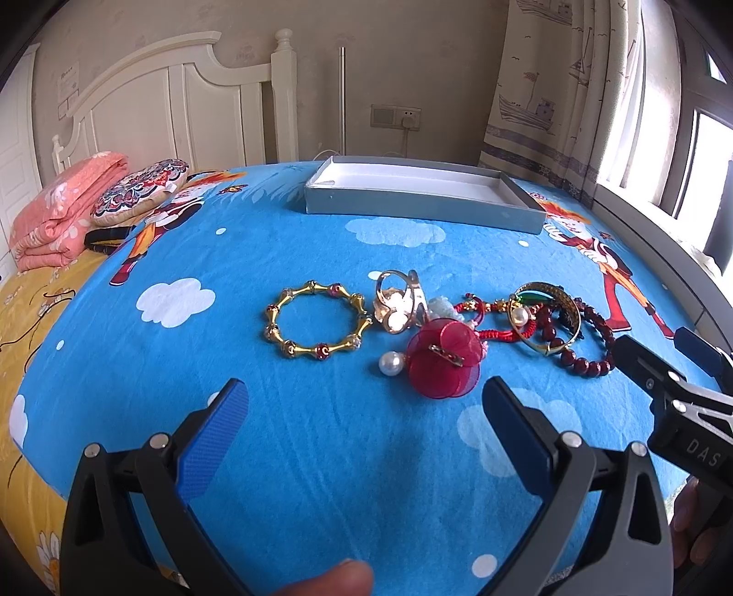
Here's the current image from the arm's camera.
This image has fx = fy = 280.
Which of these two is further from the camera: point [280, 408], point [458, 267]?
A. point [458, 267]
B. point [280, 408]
A. point [458, 267]
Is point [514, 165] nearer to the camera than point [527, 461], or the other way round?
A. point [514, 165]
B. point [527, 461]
B. point [527, 461]
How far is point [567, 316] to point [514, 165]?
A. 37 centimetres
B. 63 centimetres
B. 63 centimetres
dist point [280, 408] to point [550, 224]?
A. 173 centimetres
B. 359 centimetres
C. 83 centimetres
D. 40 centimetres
D. 40 centimetres
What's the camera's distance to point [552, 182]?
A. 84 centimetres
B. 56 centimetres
B. 56 centimetres
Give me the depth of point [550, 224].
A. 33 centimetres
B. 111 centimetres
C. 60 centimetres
A. 33 centimetres
